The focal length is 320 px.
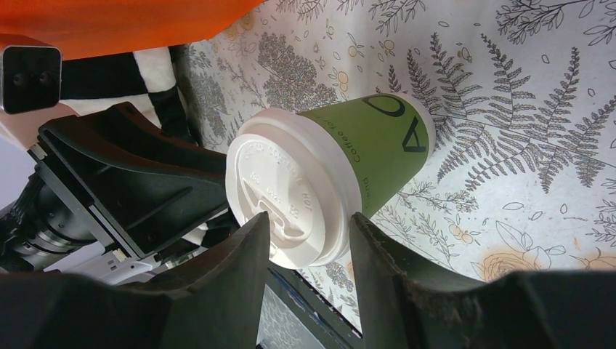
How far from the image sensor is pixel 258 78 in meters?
0.355

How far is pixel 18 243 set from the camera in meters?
0.222

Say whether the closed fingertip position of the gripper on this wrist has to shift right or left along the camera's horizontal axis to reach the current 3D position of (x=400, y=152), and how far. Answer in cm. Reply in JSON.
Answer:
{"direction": "right", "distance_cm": 5.3}

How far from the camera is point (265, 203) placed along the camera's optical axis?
0.575 ft

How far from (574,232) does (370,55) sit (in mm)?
171

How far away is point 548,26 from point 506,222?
0.117 meters

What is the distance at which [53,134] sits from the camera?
181 millimetres

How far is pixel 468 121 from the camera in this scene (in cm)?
19.8

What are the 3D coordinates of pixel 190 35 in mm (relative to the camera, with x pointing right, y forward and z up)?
(-124, 322, 147)

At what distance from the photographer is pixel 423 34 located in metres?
0.197

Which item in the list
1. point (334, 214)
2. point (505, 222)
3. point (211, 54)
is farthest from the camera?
point (211, 54)

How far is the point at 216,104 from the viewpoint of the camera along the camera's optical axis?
1.527ft

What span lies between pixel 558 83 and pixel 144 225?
0.256 m

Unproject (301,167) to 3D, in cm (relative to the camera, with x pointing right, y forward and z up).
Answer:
(-0.4, 14.2, 0.5)

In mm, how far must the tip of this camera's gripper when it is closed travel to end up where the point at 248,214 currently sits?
55

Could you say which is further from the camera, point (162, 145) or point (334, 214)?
point (162, 145)

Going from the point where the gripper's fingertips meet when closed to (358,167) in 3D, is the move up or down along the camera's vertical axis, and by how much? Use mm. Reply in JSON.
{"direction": "up", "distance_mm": 23}

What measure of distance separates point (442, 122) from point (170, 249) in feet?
1.637

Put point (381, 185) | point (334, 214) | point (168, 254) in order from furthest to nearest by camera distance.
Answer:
point (168, 254) > point (381, 185) > point (334, 214)

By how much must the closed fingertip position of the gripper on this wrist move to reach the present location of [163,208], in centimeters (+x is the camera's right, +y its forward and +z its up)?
(-9.8, 6.2, -0.2)

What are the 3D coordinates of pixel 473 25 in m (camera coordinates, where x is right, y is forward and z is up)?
(0.091, 0.174, 0.085)

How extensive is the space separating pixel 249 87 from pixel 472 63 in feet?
0.853

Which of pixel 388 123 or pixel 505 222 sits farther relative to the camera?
pixel 505 222

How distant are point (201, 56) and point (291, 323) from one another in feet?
1.636

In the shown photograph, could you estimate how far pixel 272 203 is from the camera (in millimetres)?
174

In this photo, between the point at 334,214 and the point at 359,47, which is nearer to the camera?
the point at 334,214

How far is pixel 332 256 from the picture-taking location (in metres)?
0.160
